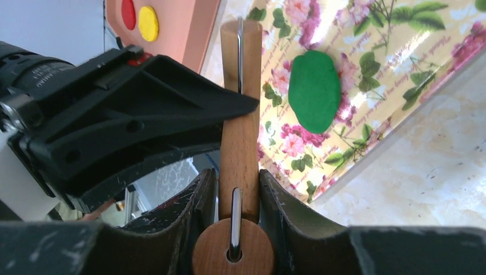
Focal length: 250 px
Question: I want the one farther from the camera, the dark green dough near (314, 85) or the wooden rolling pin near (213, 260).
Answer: Probably the dark green dough.

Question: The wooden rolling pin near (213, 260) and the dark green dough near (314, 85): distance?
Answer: Looks like 22.7 centimetres.

